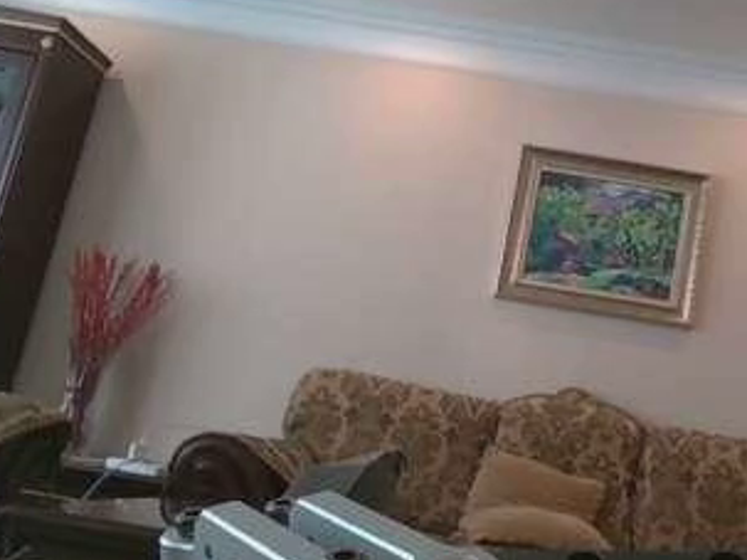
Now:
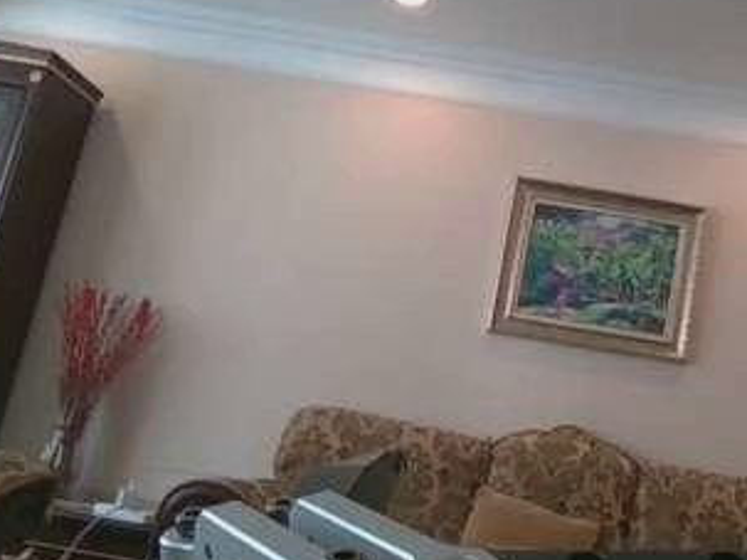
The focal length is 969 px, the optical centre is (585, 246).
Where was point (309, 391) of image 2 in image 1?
[316, 356]
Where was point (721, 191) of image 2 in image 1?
[725, 159]
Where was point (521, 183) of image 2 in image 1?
[527, 151]
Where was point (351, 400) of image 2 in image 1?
[359, 363]
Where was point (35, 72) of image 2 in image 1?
[46, 39]
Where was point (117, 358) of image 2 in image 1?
[126, 322]
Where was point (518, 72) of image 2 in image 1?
[524, 41]
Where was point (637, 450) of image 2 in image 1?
[642, 412]
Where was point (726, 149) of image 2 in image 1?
[730, 117]
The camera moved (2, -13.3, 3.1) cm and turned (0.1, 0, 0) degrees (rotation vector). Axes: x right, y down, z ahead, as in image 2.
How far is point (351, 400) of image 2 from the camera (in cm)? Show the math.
In image 1: (359, 363)
Lens distortion: small
With the camera's turn undone = (359, 363) rotated by (-0.1, 0, 0) degrees = (359, 365)
Shift in y = 365 − 400 = -35 px
Pixels from centre = 365 − 246 = 119 px
Depth = (focal length × move down − pixels from centre × move ahead) ÷ shift = (969 × (-13.3) − 119 × 3.1) ÷ (-35) = (-12887.7 − 368.9) ÷ (-35) = -13256.6 ÷ (-35) = 378.8 cm
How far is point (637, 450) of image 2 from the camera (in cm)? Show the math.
In image 1: (642, 412)
Lens distortion: small
With the camera's turn undone = (642, 412) rotated by (-0.1, 0, 0) degrees = (642, 414)
Shift in y = 414 − 450 = -36 px
Pixels from centre = 414 − 246 = 168 px
Depth = (focal length × move down − pixels from centre × move ahead) ÷ shift = (969 × (-13.3) − 168 × 3.1) ÷ (-36) = (-12887.7 − 520.8) ÷ (-36) = -13408.5 ÷ (-36) = 372.5 cm
